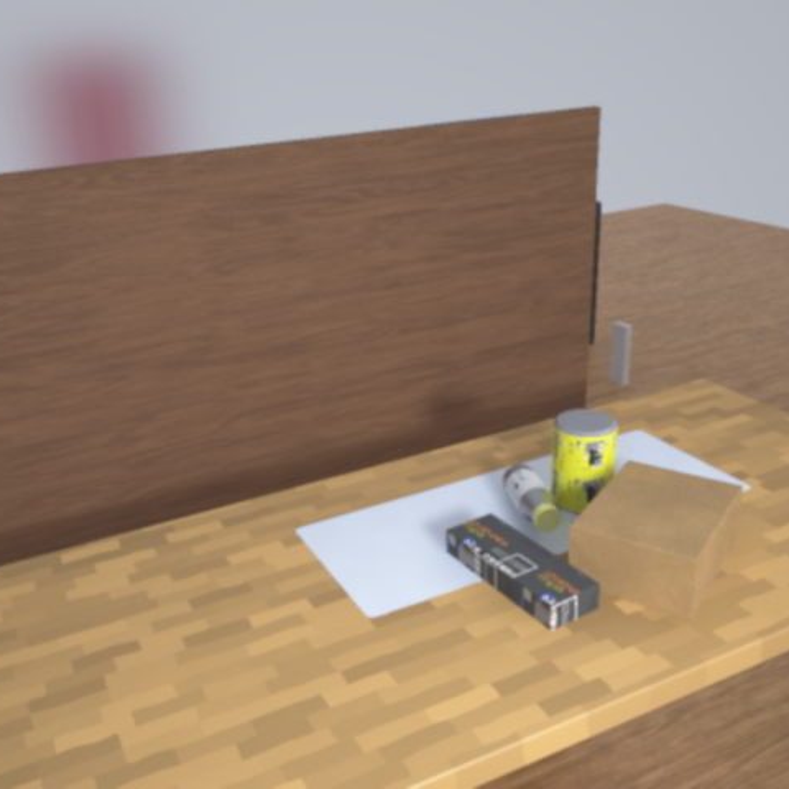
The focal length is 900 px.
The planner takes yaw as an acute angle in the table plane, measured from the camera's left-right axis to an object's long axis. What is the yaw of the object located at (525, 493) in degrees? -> 78 degrees
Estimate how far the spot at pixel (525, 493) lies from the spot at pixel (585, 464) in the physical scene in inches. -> 3.1 inches
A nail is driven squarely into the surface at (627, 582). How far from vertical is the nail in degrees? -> 90 degrees
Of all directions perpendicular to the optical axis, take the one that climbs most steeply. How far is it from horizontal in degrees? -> 67 degrees
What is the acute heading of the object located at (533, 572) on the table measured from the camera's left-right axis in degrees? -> 57 degrees
